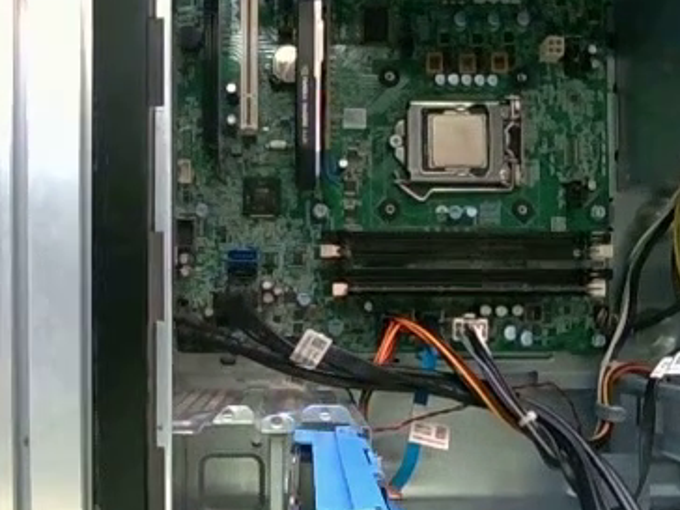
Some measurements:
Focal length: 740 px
Estimate the depth separation of the surface at (490, 507) relative to the surface at (658, 389). Answer in a sentence.
Along the optical axis, the surface at (490, 507) is offset behind the surface at (658, 389) by 7.3 cm.
how far the surface at (658, 389) from the surface at (522, 42)
Answer in a sentence.
The straight-line distance between the surface at (658, 389) and the surface at (522, 42) is 20.5 cm.
Give me the range from the camera to the surface at (522, 42). Answer in a sentence.
Seen from the camera, the surface at (522, 42) lies at a depth of 43.3 cm.
Looking at this photo, what's the depth of the surface at (473, 398)? Answer in a sentence.
The camera sees the surface at (473, 398) at a depth of 36.6 cm.
Checking: how far is the surface at (316, 258) from the surface at (490, 507)? Answer in a sentence.
A string stretched from the surface at (316, 258) to the surface at (490, 507) would measure 17.8 cm.
Roughly how far is the surface at (473, 398) from the surface at (447, 163) in the actual scene? Answer in a sentence.
From the surface at (473, 398) to the surface at (447, 163) it is 13.3 cm.
